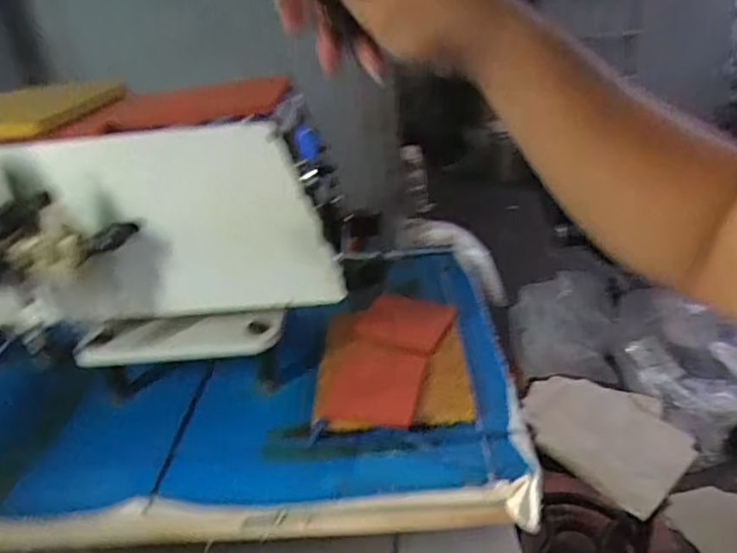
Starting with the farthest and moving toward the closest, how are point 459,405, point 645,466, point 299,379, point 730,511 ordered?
point 730,511
point 645,466
point 299,379
point 459,405

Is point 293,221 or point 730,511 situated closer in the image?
point 293,221

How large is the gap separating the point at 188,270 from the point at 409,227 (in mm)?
1076

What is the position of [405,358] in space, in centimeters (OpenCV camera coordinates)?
(3.5, 7.9, 53.8)

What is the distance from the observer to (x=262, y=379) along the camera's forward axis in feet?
1.74

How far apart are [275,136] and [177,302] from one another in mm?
182

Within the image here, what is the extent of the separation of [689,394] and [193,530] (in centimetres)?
186.4

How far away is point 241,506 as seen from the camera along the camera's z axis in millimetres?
437

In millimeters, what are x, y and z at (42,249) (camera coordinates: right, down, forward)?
(-245, -20, 410)

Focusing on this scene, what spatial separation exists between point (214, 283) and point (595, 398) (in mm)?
1096

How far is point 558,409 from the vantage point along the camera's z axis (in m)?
1.27

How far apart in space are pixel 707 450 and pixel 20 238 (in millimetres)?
1926

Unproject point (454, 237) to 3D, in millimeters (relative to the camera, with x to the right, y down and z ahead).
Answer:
(233, -107, 1532)

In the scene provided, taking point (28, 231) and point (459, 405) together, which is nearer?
point (28, 231)

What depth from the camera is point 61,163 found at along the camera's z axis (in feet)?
1.40

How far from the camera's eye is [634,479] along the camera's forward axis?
1115 millimetres

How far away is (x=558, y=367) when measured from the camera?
6.909 feet

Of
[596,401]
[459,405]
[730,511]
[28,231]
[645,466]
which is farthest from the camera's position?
[730,511]

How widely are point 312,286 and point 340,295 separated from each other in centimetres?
2.8

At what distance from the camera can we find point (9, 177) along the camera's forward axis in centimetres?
42.8

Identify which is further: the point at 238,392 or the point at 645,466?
the point at 645,466

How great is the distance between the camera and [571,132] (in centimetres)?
33.5

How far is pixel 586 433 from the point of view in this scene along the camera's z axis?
1.22 m
